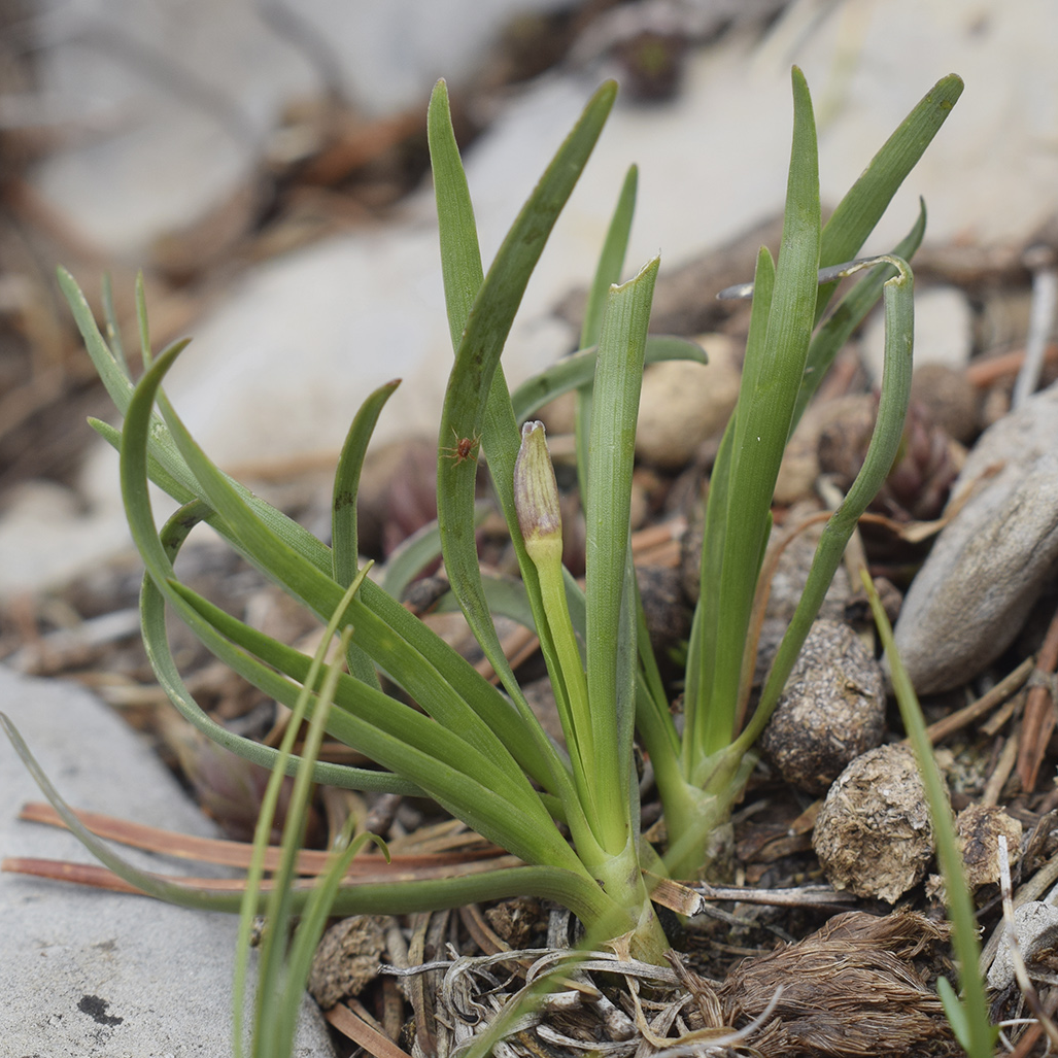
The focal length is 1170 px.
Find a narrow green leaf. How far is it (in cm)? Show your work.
Pixel: (760, 437)
Edge pixels: (709, 754), (800, 79)
Apparent span = √((800 - 709)² + (754 - 79)²) = 681 px
Physical span ≈ 4.9 cm
Depth = focal length · physical span / apparent span = 1170 · 4.9 / 681 = 8.4 cm
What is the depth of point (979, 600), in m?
0.10
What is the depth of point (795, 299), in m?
0.08
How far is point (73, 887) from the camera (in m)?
0.10
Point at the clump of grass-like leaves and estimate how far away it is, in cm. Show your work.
Pixel: (570, 617)
Edge pixels: (231, 906), (952, 76)
Apparent span = √((952 - 231)² + (906 - 76)²) = 1099 px
Physical span ≈ 7.8 cm
Depth = focal length · physical span / apparent span = 1170 · 7.8 / 1099 = 8.3 cm
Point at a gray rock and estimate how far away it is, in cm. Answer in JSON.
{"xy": [1031, 508], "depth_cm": 9.7}
